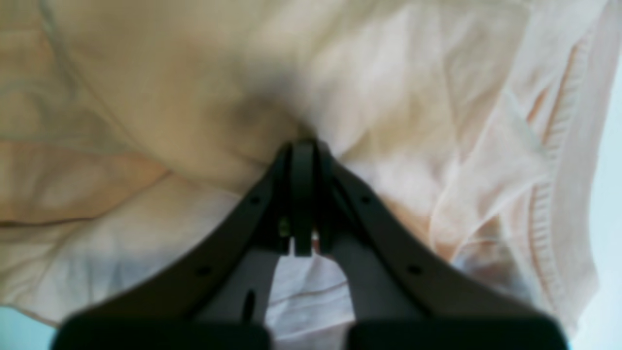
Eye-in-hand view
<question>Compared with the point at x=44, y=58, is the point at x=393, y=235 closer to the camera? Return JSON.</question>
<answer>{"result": true}</answer>
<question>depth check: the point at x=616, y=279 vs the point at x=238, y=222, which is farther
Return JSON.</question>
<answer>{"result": "point at x=616, y=279"}</answer>
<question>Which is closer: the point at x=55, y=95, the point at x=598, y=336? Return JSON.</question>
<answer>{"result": "point at x=55, y=95"}</answer>
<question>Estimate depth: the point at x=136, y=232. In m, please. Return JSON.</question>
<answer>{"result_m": 0.123}</answer>
